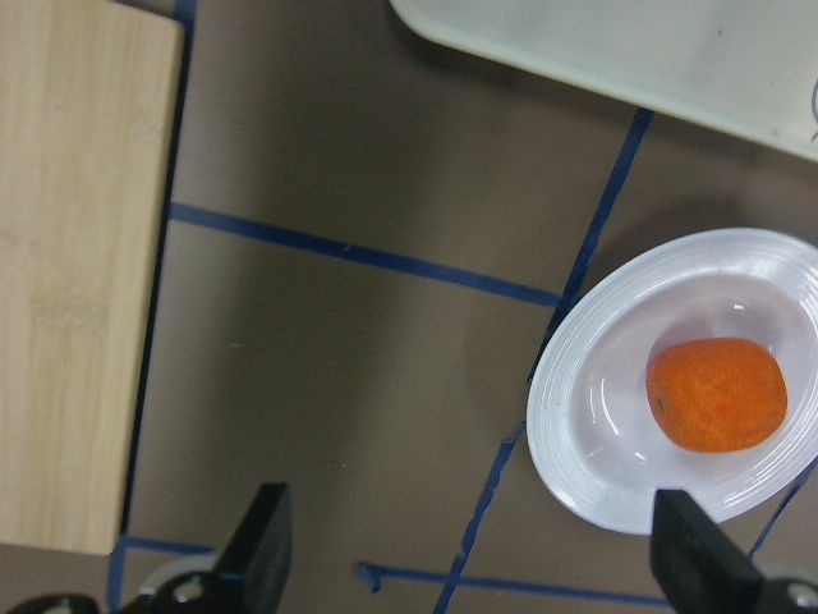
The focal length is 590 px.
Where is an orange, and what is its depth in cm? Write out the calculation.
Location: (717, 390)
Edges: (712, 339), (722, 450)
Size in the image = √((722 − 712)² + (450 − 339)²) = 111 px
Real size ≈ 7.3 cm
Depth = focal length × real size ÷ size in the image = 590 × 7.3 ÷ 111 = 38.8 cm
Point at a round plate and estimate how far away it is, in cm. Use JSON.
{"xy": [734, 282], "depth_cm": 40.2}
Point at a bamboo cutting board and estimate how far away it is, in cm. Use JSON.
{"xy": [90, 67], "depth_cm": 32.5}
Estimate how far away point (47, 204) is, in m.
0.352
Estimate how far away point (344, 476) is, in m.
0.471
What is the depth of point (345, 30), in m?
0.338
